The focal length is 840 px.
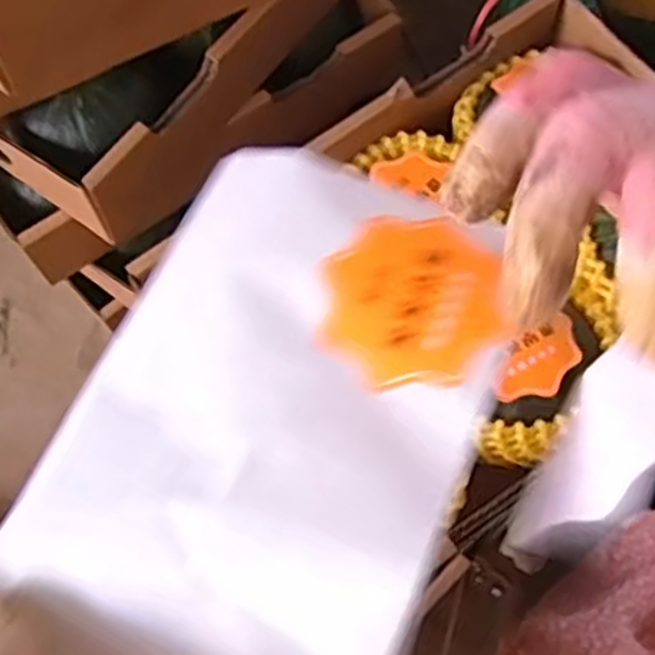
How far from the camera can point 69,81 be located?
18.61 inches

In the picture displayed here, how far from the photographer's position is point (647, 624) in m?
0.54

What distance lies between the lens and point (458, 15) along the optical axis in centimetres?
83.1

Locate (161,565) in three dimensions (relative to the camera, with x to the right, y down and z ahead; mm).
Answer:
(-51, 73, 250)

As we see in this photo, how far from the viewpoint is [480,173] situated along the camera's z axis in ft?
0.71

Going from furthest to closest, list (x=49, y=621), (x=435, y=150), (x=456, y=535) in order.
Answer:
(x=435, y=150), (x=456, y=535), (x=49, y=621)

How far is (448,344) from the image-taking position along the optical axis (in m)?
0.26

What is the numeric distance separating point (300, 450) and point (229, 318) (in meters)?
0.05

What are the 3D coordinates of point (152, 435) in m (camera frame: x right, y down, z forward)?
(-0.055, 0.034, 0.261)

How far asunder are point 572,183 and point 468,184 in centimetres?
2.6

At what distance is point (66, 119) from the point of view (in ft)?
1.56

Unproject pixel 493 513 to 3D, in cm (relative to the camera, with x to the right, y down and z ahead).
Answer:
(8.3, 9.3, 41.6)

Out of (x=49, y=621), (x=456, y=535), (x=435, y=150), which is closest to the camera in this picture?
(x=49, y=621)

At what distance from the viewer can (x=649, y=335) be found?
19.4 cm

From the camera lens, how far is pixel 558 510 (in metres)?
0.19

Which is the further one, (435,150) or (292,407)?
(435,150)

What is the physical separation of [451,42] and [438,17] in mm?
26

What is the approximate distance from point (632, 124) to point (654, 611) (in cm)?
42.8

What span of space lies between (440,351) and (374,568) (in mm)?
69

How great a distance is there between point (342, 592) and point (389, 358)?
0.239 feet

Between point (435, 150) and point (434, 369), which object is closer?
point (434, 369)

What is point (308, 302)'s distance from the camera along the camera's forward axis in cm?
27.0
